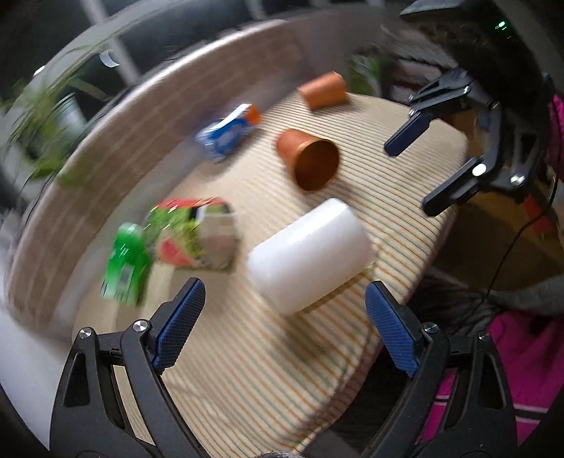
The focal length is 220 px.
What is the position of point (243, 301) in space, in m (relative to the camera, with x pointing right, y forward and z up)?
(-0.044, 0.231, -0.086)

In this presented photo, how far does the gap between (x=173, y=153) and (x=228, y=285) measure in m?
0.290

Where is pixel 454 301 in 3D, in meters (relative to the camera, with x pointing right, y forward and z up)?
(0.288, 0.263, -0.130)

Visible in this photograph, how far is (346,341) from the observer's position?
7.03 inches

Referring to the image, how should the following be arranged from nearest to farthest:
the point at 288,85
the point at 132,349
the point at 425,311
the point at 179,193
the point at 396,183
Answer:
the point at 132,349 < the point at 396,183 < the point at 425,311 < the point at 179,193 < the point at 288,85

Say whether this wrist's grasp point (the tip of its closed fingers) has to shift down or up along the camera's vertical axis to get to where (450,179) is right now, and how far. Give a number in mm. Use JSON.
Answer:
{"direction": "up", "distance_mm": 60}

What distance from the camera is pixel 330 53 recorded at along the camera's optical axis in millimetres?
541

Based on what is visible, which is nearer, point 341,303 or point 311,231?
point 311,231

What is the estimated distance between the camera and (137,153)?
315mm

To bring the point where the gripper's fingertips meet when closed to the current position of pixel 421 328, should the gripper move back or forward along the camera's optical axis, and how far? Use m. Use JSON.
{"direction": "back", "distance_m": 0.063}

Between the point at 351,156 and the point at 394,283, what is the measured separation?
196 millimetres

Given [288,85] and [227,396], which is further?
[288,85]

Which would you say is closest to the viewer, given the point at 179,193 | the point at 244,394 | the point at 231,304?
the point at 244,394

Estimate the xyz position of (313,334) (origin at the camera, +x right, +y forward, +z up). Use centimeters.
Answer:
(3.0, 19.1, -10.7)

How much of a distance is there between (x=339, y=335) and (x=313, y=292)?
0.058m

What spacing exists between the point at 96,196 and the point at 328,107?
0.484 meters

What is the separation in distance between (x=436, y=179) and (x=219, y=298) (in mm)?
322

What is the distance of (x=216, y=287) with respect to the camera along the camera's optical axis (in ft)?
0.816

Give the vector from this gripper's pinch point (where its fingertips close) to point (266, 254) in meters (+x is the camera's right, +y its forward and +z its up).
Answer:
(-0.013, 0.044, 0.010)

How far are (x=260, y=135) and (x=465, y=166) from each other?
376mm

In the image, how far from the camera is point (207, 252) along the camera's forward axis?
0.695ft

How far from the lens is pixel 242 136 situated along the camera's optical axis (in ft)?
1.288

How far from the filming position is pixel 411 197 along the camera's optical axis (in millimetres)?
240

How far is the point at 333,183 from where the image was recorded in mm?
287

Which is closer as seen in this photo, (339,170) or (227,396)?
(227,396)

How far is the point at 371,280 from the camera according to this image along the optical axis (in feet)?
0.672

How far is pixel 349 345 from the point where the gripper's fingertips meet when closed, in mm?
111
